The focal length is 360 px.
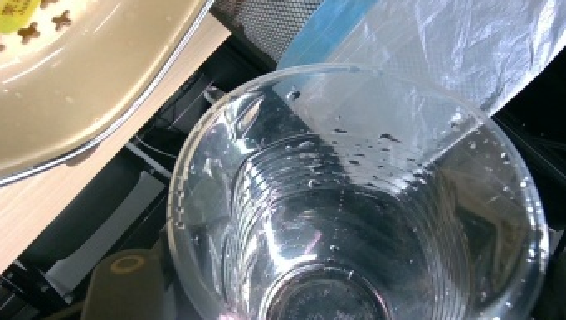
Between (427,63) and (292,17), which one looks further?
(292,17)

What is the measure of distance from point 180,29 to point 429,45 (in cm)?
14.6

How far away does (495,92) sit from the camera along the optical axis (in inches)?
8.62

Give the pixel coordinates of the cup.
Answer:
(352, 221)

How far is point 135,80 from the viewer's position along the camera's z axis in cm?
15.0

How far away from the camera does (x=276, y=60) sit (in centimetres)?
34.2

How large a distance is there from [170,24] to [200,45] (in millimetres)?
353

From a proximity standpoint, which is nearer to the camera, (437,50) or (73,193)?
(437,50)

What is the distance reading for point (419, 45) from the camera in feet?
0.703

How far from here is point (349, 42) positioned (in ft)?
0.749

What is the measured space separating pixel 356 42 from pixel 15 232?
389 mm

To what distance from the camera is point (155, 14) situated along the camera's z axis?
5.76 inches

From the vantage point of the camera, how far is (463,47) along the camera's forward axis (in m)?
0.209

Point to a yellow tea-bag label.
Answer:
(4, 0)

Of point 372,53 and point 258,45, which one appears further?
point 258,45

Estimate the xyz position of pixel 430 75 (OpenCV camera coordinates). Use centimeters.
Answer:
(9.3, -5.3, 22.3)

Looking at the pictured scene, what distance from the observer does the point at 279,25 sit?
12.31 inches

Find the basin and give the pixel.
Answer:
(60, 96)

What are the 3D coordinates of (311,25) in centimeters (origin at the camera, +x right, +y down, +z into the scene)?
(1.8, -8.6, 23.2)

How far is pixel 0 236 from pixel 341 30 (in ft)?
1.230
